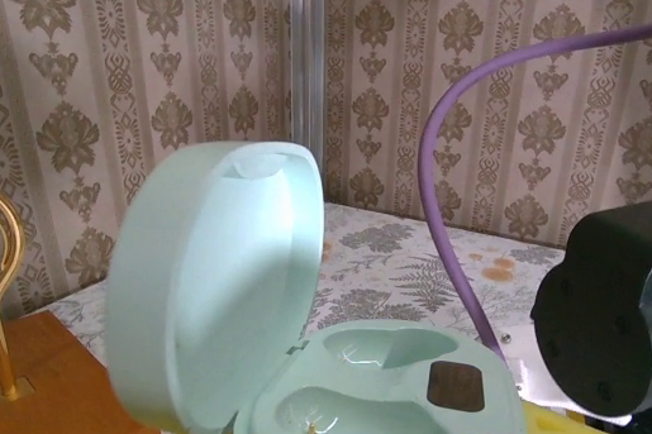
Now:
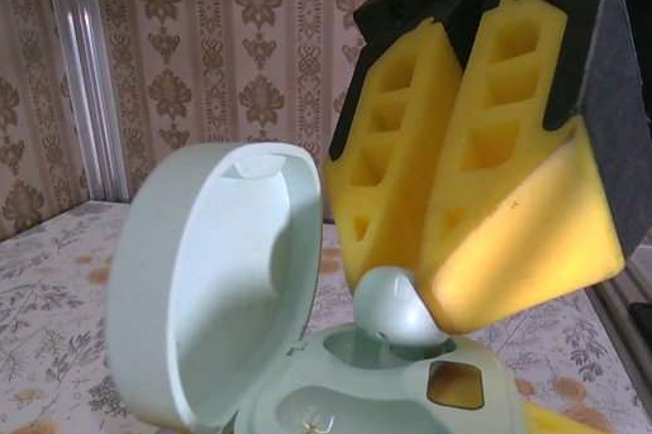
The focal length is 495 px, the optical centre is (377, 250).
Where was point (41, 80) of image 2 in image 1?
[273, 94]
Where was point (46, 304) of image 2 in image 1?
hidden
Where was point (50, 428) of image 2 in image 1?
hidden
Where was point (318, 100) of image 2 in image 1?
[503, 121]
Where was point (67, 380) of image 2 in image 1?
hidden
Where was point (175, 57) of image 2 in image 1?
[379, 77]
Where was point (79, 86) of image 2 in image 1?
[298, 99]
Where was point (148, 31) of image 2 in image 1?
[360, 54]
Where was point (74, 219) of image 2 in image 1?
hidden
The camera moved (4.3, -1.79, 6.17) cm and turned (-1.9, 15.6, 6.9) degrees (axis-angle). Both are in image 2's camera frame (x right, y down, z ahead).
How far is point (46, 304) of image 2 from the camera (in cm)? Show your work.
Match in image 1: hidden, so can't triangulate
Depth by eye ≈ 47.9 cm
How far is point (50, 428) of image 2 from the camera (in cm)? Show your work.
Match in image 1: hidden, so can't triangulate
Depth by eye ≈ 33.8 cm
